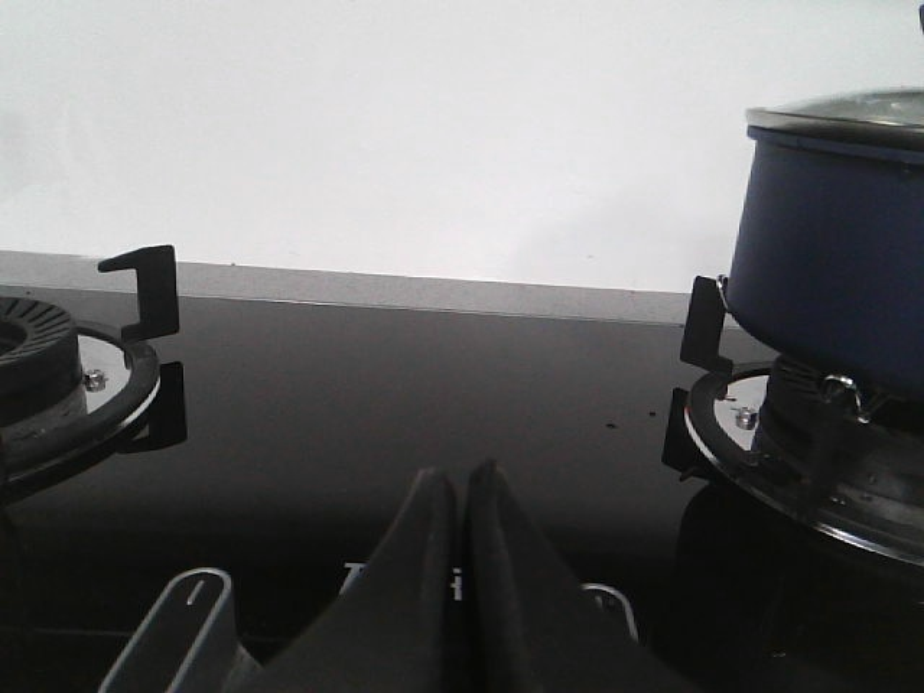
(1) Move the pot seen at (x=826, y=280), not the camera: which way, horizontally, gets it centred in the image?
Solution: left
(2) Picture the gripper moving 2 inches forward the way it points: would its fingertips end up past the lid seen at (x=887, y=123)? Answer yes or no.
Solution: no
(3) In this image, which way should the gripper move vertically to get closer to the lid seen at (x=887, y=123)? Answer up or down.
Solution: up
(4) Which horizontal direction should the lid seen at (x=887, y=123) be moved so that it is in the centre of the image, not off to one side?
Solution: left
